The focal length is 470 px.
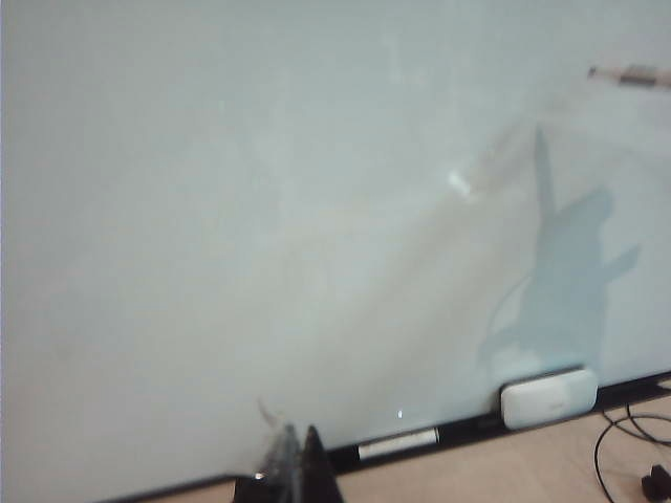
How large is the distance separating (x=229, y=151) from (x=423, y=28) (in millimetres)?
217

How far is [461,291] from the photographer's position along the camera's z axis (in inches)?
22.43

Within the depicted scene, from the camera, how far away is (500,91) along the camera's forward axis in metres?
0.482

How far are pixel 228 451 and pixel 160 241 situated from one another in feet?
0.946

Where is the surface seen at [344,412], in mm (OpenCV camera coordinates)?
(0, 204, 609)

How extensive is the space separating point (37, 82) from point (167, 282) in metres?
0.216

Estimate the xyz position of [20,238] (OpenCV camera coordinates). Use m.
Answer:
(-0.312, -0.014, 0.460)

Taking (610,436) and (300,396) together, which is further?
(610,436)

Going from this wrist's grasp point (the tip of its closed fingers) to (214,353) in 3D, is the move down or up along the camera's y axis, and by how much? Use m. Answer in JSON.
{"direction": "down", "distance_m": 0.078}

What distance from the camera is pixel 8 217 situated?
0.451 meters

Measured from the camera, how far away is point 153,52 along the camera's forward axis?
1.372ft

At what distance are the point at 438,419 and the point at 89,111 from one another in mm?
541

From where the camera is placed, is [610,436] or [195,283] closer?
[195,283]

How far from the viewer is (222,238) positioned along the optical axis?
496 mm

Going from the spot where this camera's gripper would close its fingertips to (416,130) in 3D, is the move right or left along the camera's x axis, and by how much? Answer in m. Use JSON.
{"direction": "right", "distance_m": 0.083}

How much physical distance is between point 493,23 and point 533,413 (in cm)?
47.0

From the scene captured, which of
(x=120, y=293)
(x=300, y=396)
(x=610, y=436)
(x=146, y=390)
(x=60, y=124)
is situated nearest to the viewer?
(x=60, y=124)

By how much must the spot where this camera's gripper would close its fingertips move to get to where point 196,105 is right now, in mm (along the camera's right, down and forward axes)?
(-127, -174, 346)

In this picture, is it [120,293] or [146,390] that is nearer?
[120,293]

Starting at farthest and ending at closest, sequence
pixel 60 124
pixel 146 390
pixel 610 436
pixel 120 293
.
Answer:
1. pixel 610 436
2. pixel 146 390
3. pixel 120 293
4. pixel 60 124

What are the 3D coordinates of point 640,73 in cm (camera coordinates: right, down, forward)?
(30.8, -18.6, 49.7)

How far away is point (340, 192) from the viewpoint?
1.631 feet

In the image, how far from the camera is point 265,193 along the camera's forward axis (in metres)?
0.484

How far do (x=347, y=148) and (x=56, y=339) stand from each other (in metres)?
0.367

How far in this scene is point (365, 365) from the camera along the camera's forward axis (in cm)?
58.8

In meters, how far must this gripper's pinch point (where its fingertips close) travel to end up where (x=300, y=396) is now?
0.516

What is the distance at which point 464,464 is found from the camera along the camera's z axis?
140.3 centimetres
